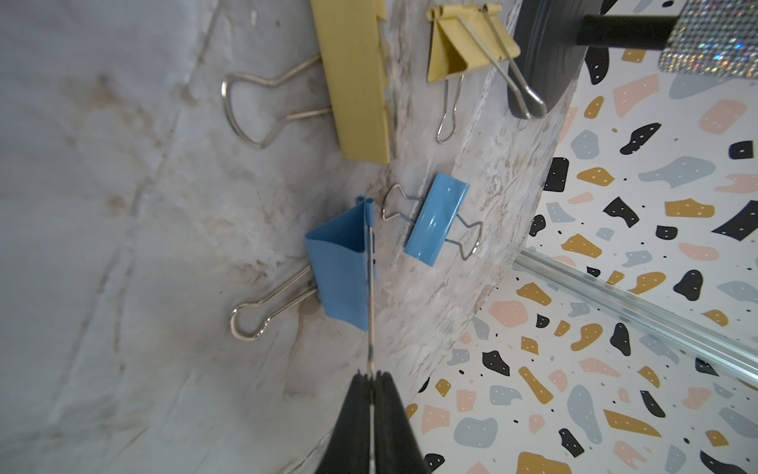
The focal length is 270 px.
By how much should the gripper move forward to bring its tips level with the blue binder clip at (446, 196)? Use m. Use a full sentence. The approach depth from the fingertips to the blue binder clip at (446, 196) is about 0.086 meters.
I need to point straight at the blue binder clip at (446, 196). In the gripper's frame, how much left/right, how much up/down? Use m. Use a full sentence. To line the gripper up with the blue binder clip at (446, 196) in its own frame, it should move 0.041 meters to the right and 0.037 meters up.
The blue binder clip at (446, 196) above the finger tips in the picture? Yes.
